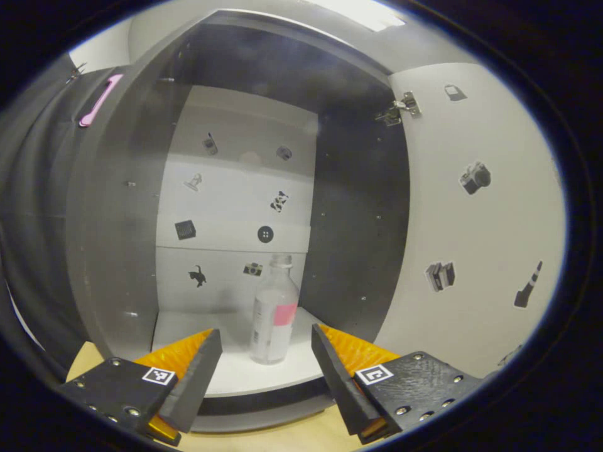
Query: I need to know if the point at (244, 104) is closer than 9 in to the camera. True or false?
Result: false
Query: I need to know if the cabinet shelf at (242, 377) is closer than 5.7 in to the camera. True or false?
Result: false
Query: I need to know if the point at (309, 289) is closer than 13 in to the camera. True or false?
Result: false
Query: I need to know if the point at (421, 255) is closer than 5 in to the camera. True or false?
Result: false
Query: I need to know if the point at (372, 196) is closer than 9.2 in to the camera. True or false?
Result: false
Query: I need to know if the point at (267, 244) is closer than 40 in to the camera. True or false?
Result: true
